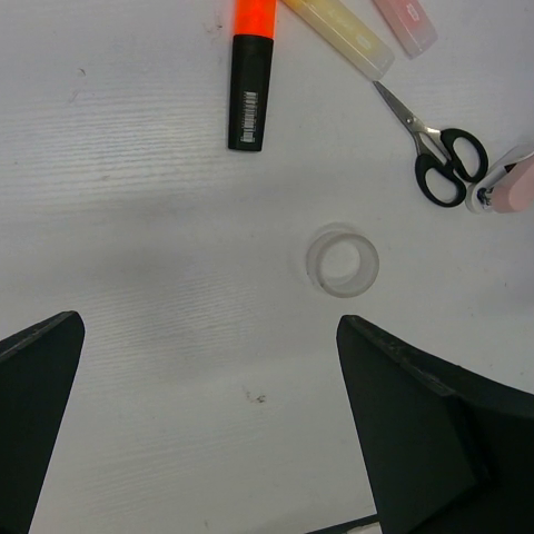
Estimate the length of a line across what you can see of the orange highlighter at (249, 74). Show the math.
True span ≈ 2.5 cm
Edges: (231, 73), (269, 76)
Span in the image = √((269 - 231)² + (76 - 73)²) = 38 px
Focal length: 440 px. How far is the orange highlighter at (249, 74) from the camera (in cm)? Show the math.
Depth = focal length × true span / span in the image = 440 × 2.5 / 38 = 28.9 cm
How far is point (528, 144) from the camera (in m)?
0.345
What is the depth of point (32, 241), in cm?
29.3
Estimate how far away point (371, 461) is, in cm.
11.8
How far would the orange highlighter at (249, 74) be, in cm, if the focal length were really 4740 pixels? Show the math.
Depth = focal length × true span / span in the image = 4740 × 2.5 / 38 = 311.8 cm
